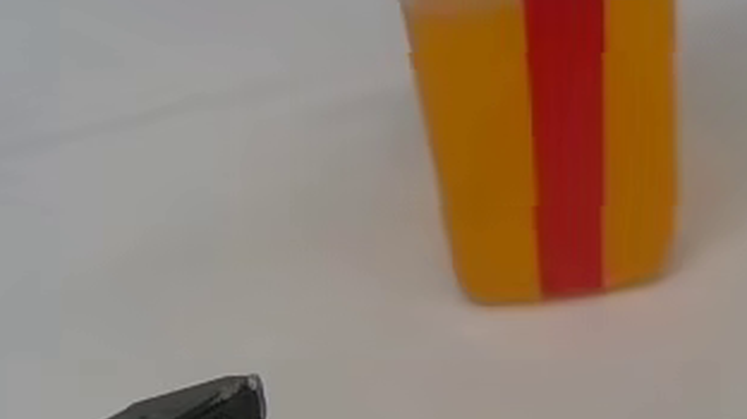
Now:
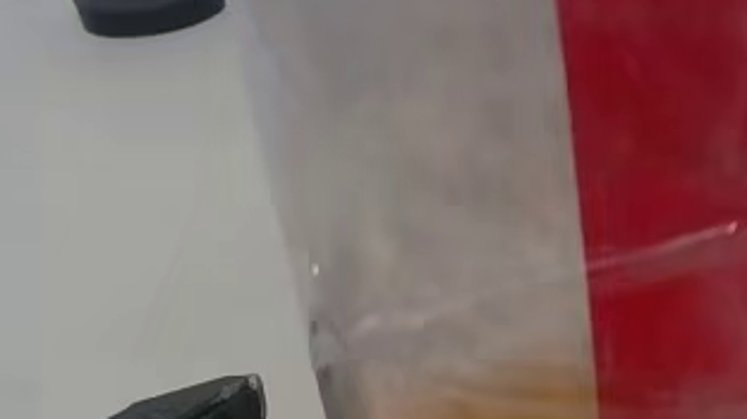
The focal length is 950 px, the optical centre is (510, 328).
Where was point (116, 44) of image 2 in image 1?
out of view
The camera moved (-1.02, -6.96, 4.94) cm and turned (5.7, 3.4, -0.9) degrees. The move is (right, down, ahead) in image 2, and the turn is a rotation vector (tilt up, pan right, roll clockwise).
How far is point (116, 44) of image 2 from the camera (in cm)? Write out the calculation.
Same point in image 1: out of view, so can't triangulate
Depth by eye ≈ 38.7 cm
